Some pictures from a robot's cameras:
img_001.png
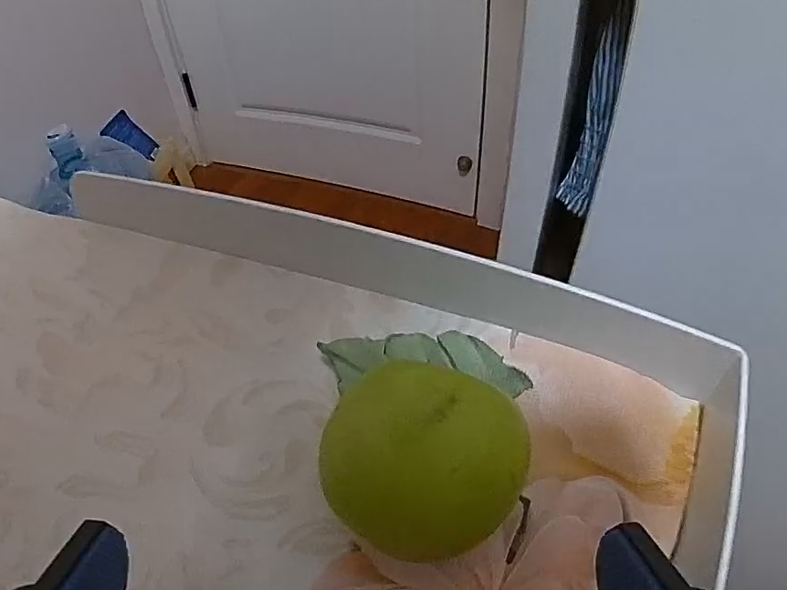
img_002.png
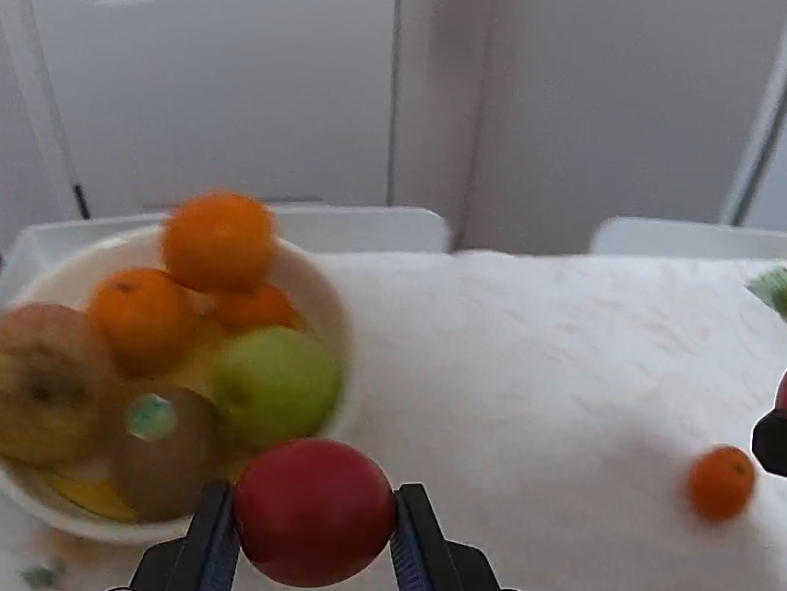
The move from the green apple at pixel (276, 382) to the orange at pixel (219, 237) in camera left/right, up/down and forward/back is 31 mm left, 68 mm up and 44 mm forward.
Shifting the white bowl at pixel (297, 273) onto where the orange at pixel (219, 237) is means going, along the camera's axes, 36 mm left, 13 mm up and 36 mm back.
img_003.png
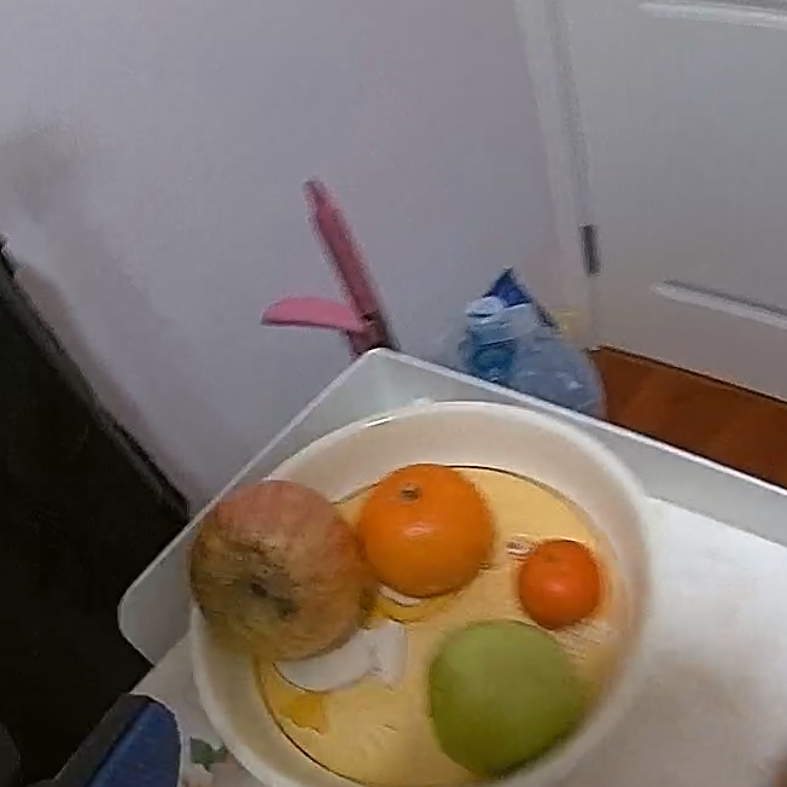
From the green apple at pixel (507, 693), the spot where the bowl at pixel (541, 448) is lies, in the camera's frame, 18 mm right, 85 mm up and 100 mm forward.
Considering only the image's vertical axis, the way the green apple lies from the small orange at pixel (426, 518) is down.
